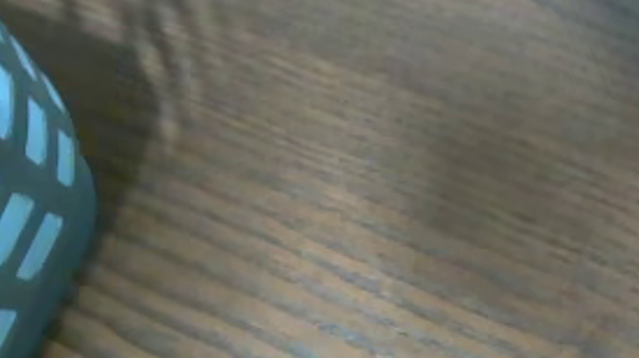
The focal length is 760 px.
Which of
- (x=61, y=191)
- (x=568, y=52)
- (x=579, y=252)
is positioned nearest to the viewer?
(x=61, y=191)

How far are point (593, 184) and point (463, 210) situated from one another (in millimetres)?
50

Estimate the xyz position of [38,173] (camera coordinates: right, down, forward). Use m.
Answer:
(-0.078, -0.001, 0.223)

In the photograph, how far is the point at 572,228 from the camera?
0.27m

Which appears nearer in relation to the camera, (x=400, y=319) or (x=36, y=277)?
(x=36, y=277)

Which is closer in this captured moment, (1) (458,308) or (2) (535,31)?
(1) (458,308)

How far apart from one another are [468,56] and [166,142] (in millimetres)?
121

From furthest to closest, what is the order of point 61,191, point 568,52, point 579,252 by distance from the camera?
point 568,52
point 579,252
point 61,191

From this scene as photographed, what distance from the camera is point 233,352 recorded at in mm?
273

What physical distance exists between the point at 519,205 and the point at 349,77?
0.269 feet

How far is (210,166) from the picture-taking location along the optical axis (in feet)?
0.96

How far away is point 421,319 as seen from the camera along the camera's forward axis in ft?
0.87

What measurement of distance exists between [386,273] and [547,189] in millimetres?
67

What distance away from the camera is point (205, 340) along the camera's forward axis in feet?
0.90

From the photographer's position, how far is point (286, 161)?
11.43 inches

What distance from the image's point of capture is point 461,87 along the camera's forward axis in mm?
289

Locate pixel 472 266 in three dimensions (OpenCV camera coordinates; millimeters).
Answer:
(56, 32, 269)

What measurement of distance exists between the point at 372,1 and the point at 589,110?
0.10 meters

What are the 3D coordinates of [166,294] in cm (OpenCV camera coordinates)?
(-5.5, 4.2, 28.2)

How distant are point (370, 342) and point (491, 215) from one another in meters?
0.06

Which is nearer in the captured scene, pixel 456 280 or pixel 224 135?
pixel 456 280

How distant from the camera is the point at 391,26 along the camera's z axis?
0.30 meters

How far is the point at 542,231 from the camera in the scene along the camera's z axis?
0.27 meters
